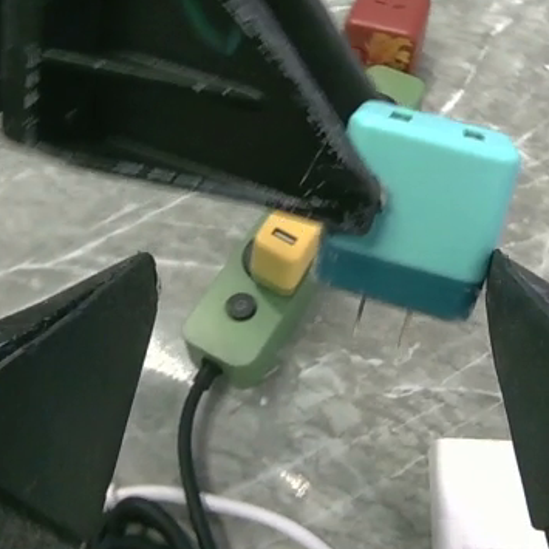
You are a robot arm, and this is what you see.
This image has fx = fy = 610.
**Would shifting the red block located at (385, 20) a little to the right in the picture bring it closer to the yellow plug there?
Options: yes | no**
no

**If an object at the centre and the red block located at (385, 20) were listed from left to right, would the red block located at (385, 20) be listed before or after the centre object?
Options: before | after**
after

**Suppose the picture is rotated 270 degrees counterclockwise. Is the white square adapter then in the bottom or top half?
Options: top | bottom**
bottom

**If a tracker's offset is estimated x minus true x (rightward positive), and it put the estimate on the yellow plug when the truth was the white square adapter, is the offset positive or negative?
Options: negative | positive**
negative

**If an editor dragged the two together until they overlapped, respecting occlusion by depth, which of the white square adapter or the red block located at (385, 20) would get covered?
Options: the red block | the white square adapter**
the red block

